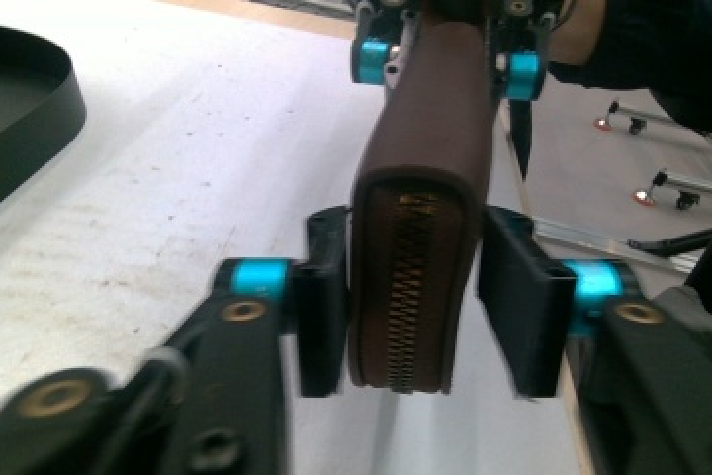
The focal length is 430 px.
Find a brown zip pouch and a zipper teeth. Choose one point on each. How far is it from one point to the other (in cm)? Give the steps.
Brown zip pouch: pixel (426, 165), depth: about 8.2 cm
Zipper teeth: pixel (416, 202), depth: about 8.4 cm
Offset in the image plane: about 0.7 cm
Depth offset = 8.4 - 8.2 = 0.2 cm
Total distance = sqrt(offset in the image plane^2 + depth offset^2) = sqrt(0.7^2 + 0.2^2) = 0.7 cm
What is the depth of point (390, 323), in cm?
9.5
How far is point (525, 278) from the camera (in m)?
0.083
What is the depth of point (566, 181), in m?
1.546
